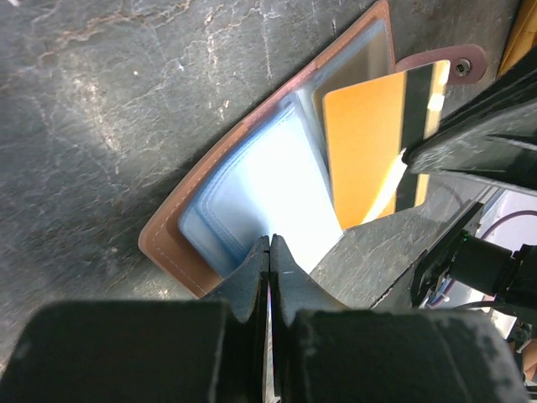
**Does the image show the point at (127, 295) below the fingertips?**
Yes.

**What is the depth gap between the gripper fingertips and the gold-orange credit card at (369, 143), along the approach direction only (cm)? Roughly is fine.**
About 4 cm.

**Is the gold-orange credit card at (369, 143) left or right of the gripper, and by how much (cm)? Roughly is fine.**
5 cm right, more or less.

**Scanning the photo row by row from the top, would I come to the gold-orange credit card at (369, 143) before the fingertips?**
Yes.

